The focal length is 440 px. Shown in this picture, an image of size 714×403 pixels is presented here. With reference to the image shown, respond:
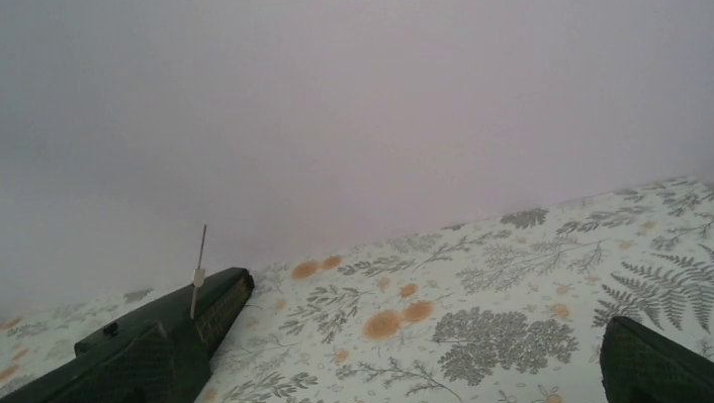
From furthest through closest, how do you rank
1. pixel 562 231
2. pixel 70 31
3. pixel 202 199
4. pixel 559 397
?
pixel 202 199 → pixel 70 31 → pixel 562 231 → pixel 559 397

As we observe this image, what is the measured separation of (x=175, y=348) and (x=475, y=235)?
14.18 inches

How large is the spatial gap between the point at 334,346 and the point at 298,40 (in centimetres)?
33.6

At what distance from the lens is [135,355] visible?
86 mm

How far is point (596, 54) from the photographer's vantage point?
0.442 metres

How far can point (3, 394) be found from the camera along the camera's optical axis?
23.76 inches

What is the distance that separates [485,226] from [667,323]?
0.236 metres

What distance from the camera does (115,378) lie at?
8.0 cm

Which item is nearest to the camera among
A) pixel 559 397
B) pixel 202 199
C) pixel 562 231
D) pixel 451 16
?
pixel 559 397

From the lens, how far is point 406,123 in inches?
20.33

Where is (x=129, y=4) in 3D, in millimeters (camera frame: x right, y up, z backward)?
(-255, 222, -496)

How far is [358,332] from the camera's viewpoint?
46.5 cm

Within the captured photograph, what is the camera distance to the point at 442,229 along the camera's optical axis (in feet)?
1.894

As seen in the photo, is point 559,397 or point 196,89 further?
point 196,89

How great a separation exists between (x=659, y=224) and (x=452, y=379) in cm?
27.9

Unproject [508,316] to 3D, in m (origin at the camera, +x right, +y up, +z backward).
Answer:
(0.145, -0.110, -0.410)

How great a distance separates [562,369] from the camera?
0.344 m

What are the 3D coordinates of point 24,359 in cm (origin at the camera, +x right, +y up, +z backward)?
(-48.8, -23.2, -66.7)

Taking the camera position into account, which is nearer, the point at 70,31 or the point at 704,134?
the point at 704,134

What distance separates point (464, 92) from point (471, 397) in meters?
0.316

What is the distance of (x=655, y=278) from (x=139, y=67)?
605mm

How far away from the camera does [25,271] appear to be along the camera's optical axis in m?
0.747

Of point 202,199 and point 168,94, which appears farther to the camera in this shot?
point 202,199
